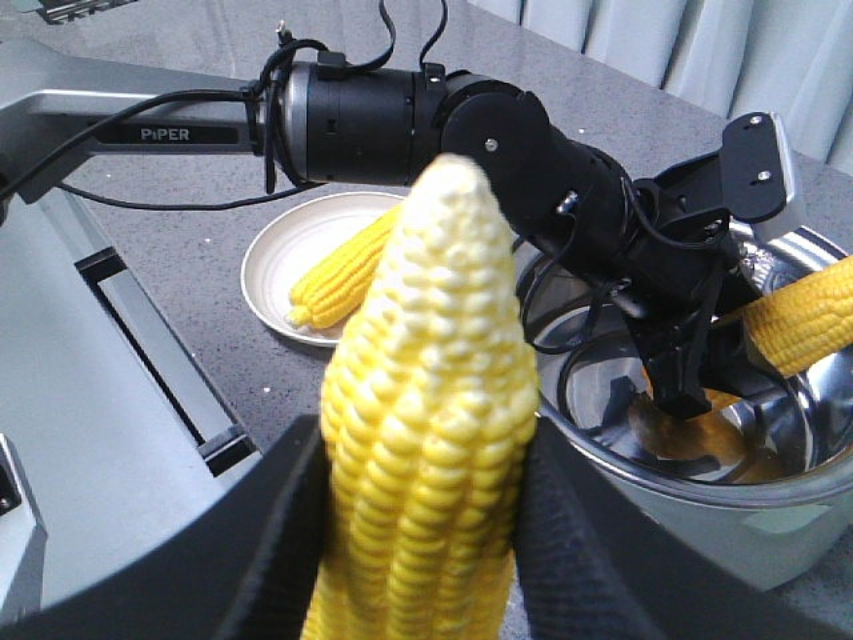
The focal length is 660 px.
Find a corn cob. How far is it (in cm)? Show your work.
Location: (431, 396)
Edge pixels: (321, 393), (535, 409)
Apparent size = √((535 - 321)² + (409 - 393)²) = 215 px
Physical size ≈ 3.4 cm
Depth = focal length · physical size / apparent size = 660 · 3.4 / 215 = 10.4 cm
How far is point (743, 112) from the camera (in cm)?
76.7
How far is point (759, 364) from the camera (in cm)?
34.5
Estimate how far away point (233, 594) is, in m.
0.065
